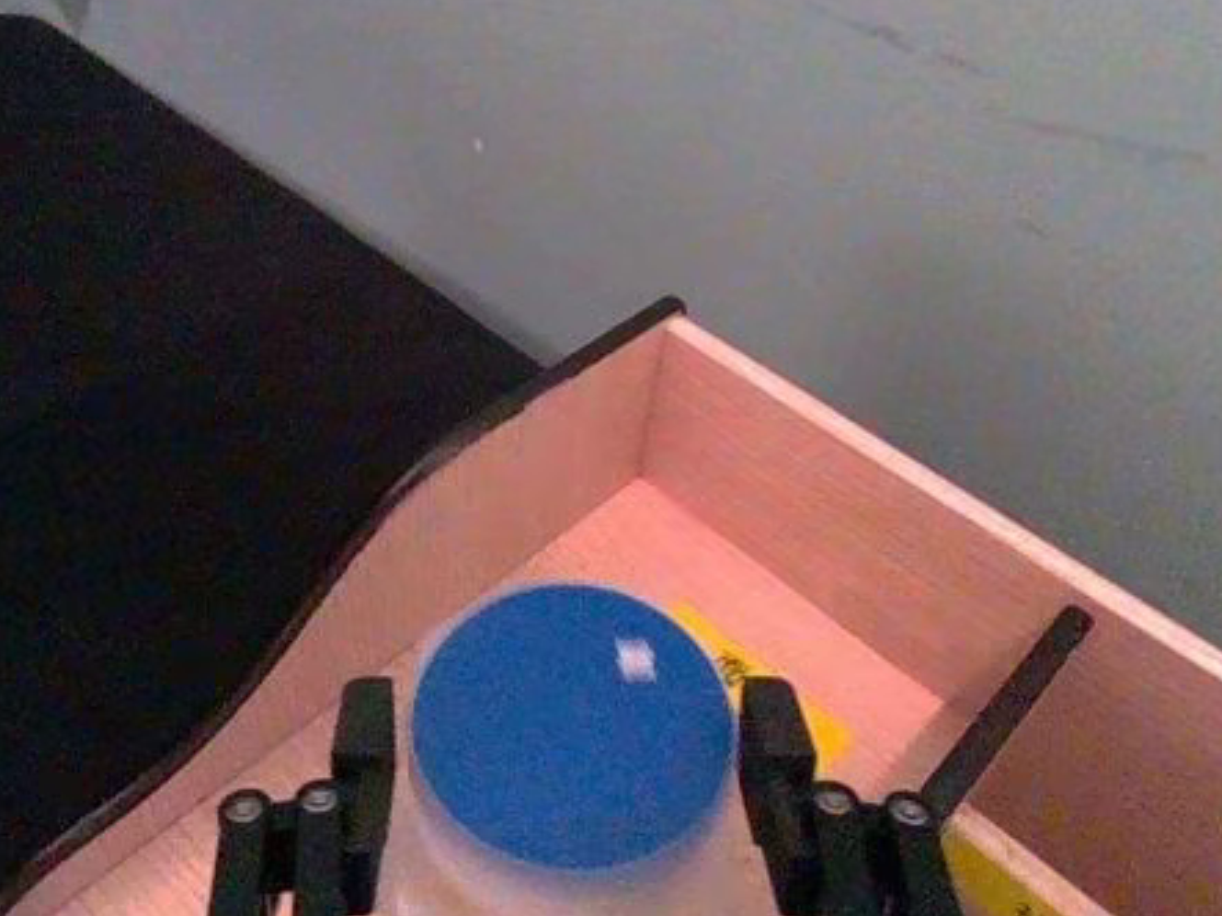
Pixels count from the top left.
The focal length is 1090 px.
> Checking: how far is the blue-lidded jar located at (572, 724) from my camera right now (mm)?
Approximately 152 millimetres.
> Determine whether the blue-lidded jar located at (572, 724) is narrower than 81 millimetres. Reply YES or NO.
YES.
